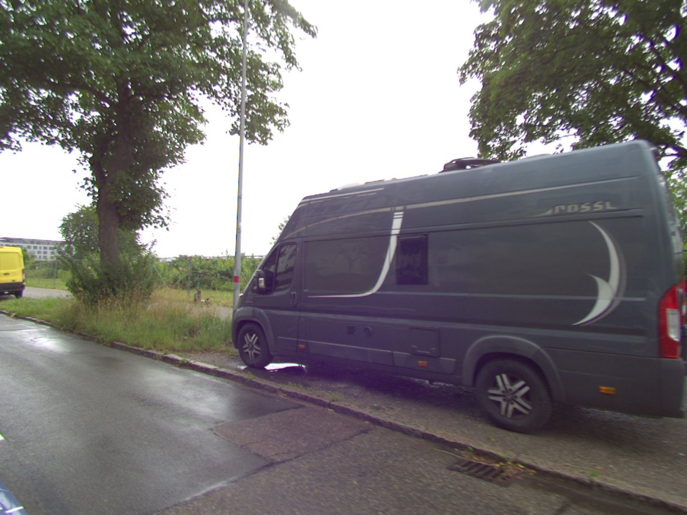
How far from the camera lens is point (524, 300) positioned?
14.0 feet

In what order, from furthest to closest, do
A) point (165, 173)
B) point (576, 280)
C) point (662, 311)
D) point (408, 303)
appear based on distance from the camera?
point (165, 173)
point (408, 303)
point (576, 280)
point (662, 311)

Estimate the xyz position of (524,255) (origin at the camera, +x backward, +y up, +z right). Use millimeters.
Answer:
(-4330, 18, 1757)

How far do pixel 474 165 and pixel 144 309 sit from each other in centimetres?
792

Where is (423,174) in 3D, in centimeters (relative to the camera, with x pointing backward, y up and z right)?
(-530, 97, 96)

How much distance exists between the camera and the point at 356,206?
5611 millimetres

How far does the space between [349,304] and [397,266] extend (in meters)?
0.85

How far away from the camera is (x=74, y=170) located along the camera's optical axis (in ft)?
41.3

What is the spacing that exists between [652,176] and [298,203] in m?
4.21

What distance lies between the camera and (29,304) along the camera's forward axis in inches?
571

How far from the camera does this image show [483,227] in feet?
15.0

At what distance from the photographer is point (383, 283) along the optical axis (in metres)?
5.25

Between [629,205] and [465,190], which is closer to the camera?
[629,205]

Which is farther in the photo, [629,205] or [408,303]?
[408,303]

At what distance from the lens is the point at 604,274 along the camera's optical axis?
3.97 m

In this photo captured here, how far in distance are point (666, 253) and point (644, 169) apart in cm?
71

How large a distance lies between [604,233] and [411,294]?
6.45 feet

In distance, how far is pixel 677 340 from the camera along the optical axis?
362 cm

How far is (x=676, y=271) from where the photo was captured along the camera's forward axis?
3607 millimetres

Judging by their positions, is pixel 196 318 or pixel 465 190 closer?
pixel 465 190

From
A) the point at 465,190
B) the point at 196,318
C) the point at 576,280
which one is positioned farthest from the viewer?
the point at 196,318

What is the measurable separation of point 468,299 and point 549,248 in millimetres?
916

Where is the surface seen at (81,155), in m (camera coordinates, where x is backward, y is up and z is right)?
(-13.16, 3.08, -8.12)
